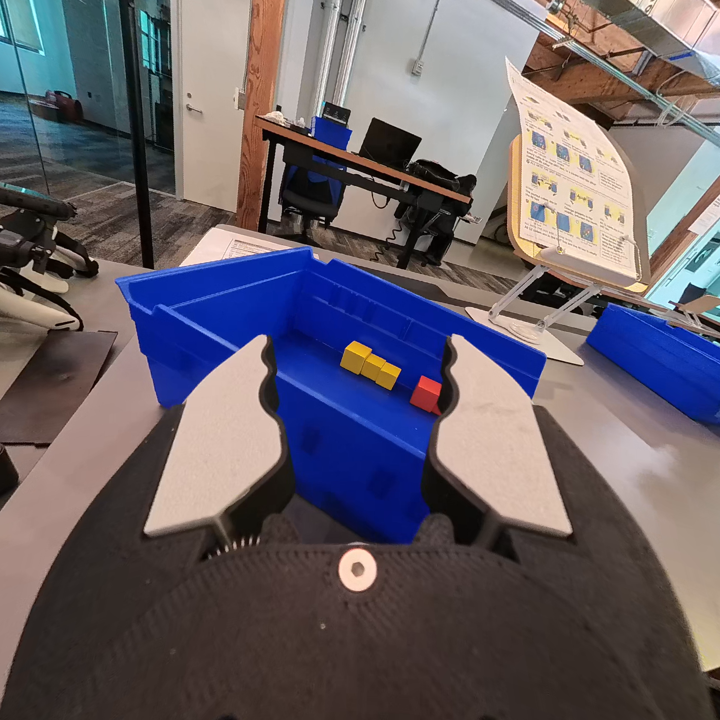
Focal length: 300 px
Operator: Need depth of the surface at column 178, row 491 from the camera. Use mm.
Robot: 64 millimetres.
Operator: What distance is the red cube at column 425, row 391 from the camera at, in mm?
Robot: 311 millimetres.
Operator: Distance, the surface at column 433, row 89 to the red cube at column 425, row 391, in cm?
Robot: 502.4 centimetres.
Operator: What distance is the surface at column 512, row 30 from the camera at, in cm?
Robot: 364.1 centimetres.
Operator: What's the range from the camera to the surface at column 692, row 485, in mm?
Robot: 372 millimetres.
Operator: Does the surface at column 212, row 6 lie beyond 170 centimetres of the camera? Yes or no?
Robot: Yes.
